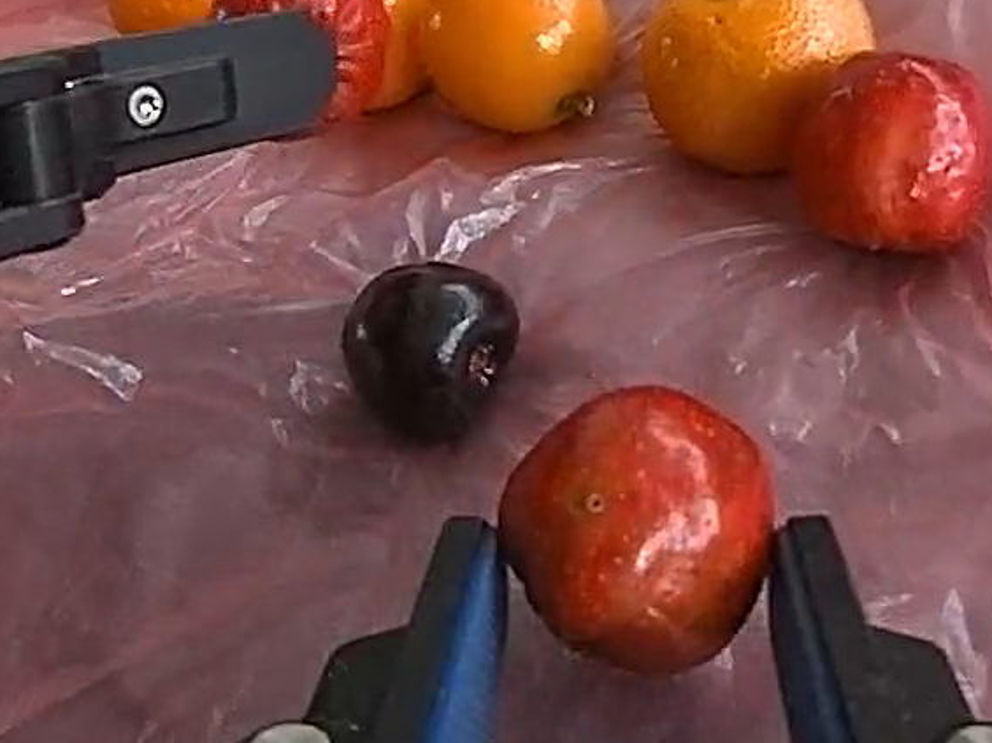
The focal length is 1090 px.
Input: If something were placed exactly halfway between the nearly black round fruit at x=427, y=352 and the bright red round fruit at x=641, y=527, would it appear to the right of the nearly black round fruit at x=427, y=352?
Output: yes
Input: If the image were flipped left-to-right, on which side of the nearly black round fruit at x=427, y=352 would the bright red round fruit at x=641, y=527 be, right or left?
Output: left
Input: Pulled directly away from the camera, would the bright red round fruit at x=641, y=527 lead the way ahead of the nearly black round fruit at x=427, y=352?
Output: no
Input: Sorting objects by depth in ascending order, with depth measured from the camera, which comes first, the bright red round fruit at x=641, y=527 or the nearly black round fruit at x=427, y=352?
Output: the bright red round fruit
Input: Sliding a ruler held flat across the picture from its top edge downward, which of the nearly black round fruit at x=427, y=352 or the bright red round fruit at x=641, y=527 does the ruler reach first?
Output: the nearly black round fruit
